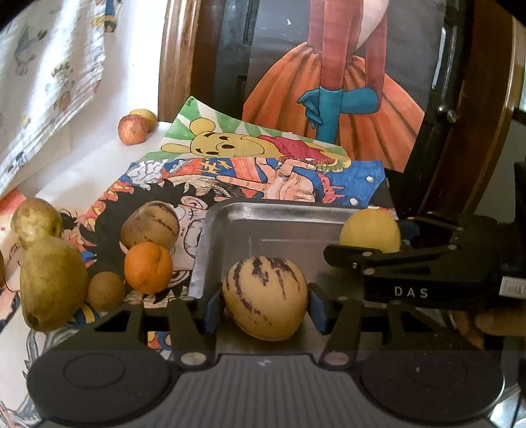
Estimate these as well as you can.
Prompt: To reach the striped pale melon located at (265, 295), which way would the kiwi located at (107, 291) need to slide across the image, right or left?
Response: right

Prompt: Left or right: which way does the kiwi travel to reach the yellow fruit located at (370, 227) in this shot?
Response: right

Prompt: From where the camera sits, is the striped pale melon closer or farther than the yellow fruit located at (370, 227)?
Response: closer

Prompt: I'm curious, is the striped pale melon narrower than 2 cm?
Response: nope

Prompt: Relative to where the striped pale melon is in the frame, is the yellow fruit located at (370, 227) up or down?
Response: up

